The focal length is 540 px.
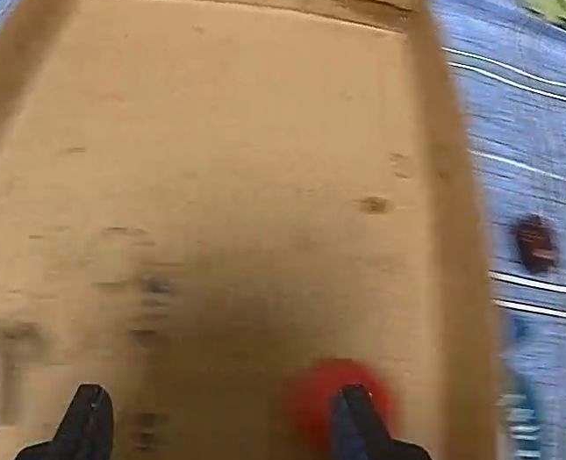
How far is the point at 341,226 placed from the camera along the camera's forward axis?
0.216 metres

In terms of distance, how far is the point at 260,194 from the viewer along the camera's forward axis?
0.715 ft

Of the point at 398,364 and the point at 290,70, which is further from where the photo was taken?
the point at 290,70

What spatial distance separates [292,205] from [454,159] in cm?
7.2

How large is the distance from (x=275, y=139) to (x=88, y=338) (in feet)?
0.389

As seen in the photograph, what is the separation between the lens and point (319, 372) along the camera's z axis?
0.158 m

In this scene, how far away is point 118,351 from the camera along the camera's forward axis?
0.565 feet

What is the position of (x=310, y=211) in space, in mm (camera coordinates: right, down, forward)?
(11, -8, 217)

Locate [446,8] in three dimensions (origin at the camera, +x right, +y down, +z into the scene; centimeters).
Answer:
(11.1, -14.6, 32.6)

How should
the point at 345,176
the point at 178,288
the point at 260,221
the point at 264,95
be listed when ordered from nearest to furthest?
1. the point at 178,288
2. the point at 260,221
3. the point at 345,176
4. the point at 264,95

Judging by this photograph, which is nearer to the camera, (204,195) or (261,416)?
(261,416)

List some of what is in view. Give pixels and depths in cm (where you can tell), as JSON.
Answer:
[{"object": "red tomato", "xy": [322, 398]}, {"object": "shallow cardboard tray", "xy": [453, 155], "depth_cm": 21.9}]

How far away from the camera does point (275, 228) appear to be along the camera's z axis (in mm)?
209

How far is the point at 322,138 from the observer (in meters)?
0.242

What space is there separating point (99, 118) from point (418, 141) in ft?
0.488

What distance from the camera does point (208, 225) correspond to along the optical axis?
8.11 inches

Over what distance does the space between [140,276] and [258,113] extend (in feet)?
0.323

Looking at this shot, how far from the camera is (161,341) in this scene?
0.176 meters
